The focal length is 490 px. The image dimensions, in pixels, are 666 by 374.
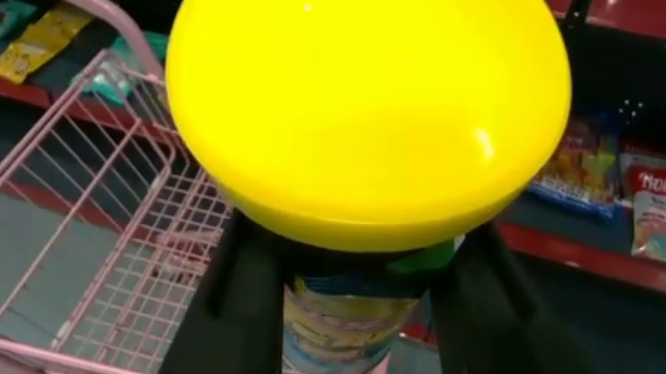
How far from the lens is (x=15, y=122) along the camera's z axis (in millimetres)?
1494

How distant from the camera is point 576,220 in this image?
0.789m

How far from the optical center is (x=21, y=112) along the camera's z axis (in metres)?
1.497

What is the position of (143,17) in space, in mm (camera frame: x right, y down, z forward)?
(-431, -388, 1089)

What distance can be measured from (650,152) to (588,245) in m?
0.247

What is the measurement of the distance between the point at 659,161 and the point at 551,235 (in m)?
0.261

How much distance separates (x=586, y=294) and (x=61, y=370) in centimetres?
110.2

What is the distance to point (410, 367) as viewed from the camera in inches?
44.99

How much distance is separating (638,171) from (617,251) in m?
0.148

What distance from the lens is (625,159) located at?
2.791 feet

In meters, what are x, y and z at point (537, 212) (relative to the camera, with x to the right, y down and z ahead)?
(0.337, 0.043, 0.794)

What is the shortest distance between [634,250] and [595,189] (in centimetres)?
10.9

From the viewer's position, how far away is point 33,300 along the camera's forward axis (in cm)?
126.4

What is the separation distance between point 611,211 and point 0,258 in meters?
1.515

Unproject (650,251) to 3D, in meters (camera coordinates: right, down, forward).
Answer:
(0.496, 0.101, 0.760)

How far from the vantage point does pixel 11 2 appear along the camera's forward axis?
1097 mm

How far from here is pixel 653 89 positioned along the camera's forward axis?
858 mm

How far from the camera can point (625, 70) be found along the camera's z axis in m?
0.844
